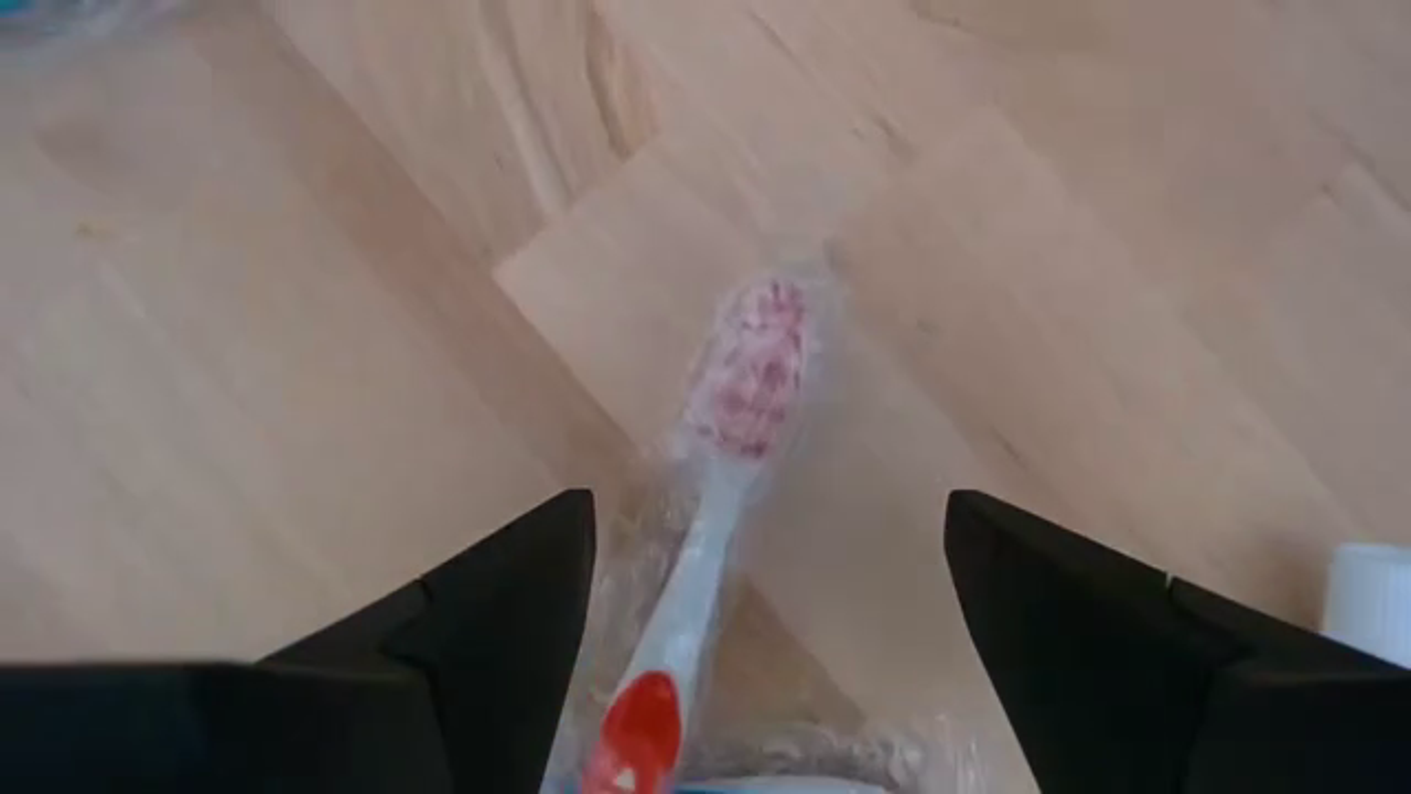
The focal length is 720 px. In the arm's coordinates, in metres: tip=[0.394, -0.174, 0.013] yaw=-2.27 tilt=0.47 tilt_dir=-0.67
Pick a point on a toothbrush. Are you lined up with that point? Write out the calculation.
Toothbrush: pixel (741, 404)
Where the gripper would land: (776, 526)
Error right in the picture: about -0.005 m
Error up in the picture: about 0.019 m
Picture right, in the arm's axes = (cos(yaw), sin(yaw)) = (cos(-2.27), sin(-2.27)) = (-0.644, -0.765)
Picture up, in the arm's axes = (-sin(yaw), cos(yaw)) = (0.765, -0.644)
Move = error right * picture right + error up * picture up = -0.005 * (-0.644, -0.765) + 0.019 * (0.765, -0.644) = (0.018, -0.008) m
New position = tip + move = (0.394, -0.174) + (0.018, -0.008) = (0.412, -0.182) m
Length of the move = sqrt(0.018^2 + (-0.008)^2) = 0.01970 m
Lined up (within 0.02 m)? 0.01970 < 0.02, so yes
